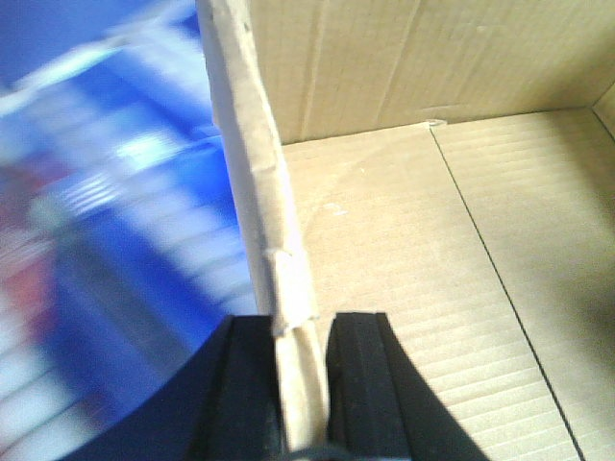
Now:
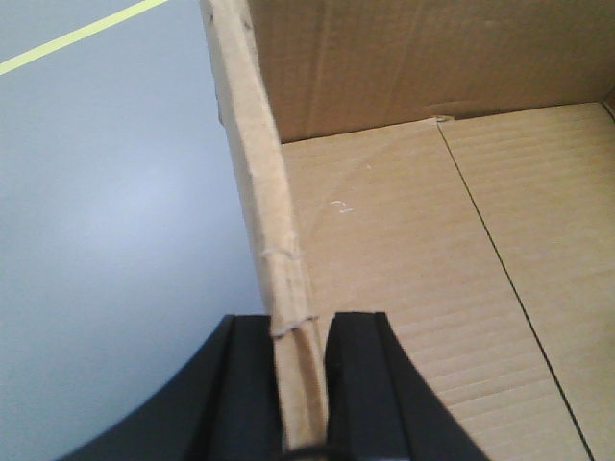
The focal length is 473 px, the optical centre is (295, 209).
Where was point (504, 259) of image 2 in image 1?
[497, 262]
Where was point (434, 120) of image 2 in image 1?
[427, 124]
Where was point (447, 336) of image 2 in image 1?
[441, 338]
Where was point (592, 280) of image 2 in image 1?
[583, 283]
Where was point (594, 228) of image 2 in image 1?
[585, 231]
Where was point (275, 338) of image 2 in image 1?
moved
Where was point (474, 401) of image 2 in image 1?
[467, 403]
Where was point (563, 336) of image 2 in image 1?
[555, 338]
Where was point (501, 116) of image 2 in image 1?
[493, 120]
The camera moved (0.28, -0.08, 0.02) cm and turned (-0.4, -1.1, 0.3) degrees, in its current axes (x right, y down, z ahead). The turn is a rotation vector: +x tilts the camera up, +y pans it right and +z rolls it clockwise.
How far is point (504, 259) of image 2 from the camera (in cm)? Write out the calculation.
Match in image 1: (497, 262)
Lens distortion: small
Without the rotation = (497, 262) rotated by (0.4, 1.1, -0.3) degrees = (508, 258)
Parallax in x = 508 − 504 = 4 px, too small to triangulate
Depth ≈ 31.1 cm
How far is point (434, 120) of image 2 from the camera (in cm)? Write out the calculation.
Match in image 1: (427, 124)
Lens distortion: small
Without the rotation = (427, 124) rotated by (0.4, 1.1, -0.3) degrees = (437, 119)
Parallax in x = 437 − 434 = 3 px, too small to triangulate
Depth ≈ 35.9 cm
